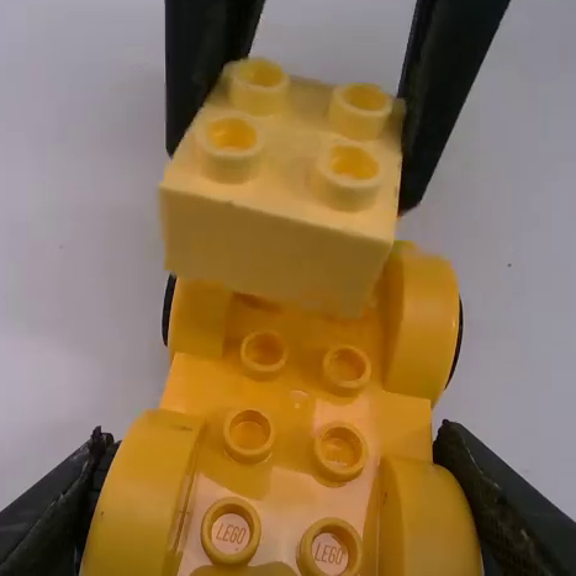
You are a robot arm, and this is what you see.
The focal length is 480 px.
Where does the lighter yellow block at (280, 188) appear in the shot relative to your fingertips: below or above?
Above.

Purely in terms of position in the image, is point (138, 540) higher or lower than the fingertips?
Lower.

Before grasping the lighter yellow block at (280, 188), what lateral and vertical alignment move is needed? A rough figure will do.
Right by 0 in, up by 2 in.

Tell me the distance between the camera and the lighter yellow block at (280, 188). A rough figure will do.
3 in.

